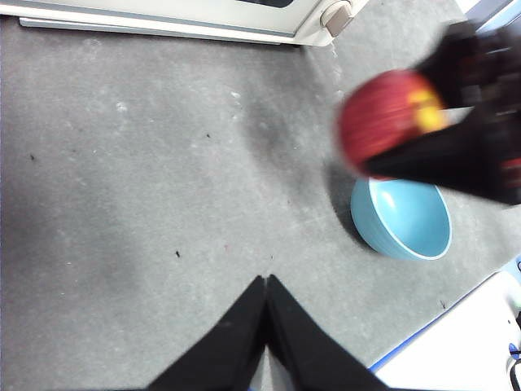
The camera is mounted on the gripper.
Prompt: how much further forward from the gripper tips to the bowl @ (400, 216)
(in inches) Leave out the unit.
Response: 12.1

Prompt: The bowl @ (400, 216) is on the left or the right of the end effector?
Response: right

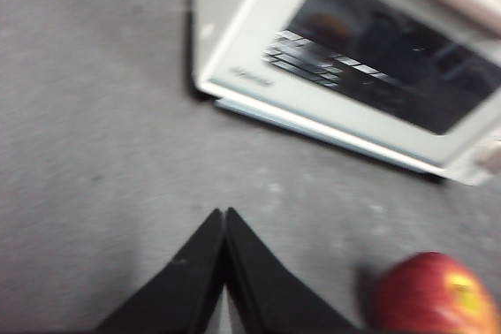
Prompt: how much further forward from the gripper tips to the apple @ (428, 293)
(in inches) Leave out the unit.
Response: 4.0

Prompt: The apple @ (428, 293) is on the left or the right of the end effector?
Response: right

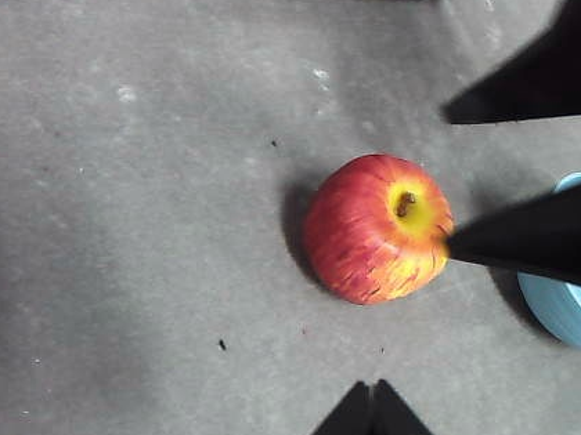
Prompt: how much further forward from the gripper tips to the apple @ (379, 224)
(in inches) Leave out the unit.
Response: 6.9

